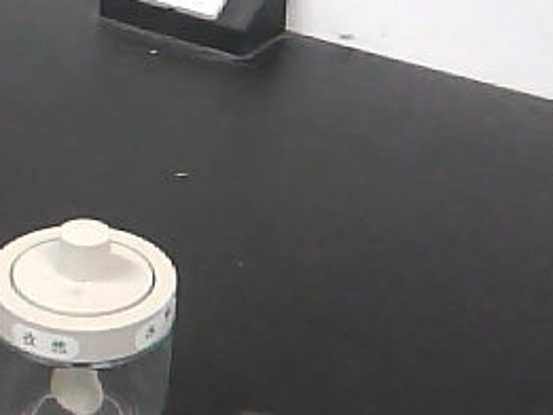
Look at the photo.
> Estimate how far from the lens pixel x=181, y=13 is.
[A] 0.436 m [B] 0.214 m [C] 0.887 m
[C] 0.887 m
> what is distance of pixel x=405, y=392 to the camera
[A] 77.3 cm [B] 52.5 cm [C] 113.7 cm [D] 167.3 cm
[B] 52.5 cm
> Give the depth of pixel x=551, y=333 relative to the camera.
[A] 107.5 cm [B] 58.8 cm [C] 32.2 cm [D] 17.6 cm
[B] 58.8 cm
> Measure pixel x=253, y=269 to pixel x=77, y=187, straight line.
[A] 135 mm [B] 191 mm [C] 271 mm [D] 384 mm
[A] 135 mm
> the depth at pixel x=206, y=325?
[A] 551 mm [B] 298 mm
[A] 551 mm
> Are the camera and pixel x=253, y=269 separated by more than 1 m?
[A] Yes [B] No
[B] No
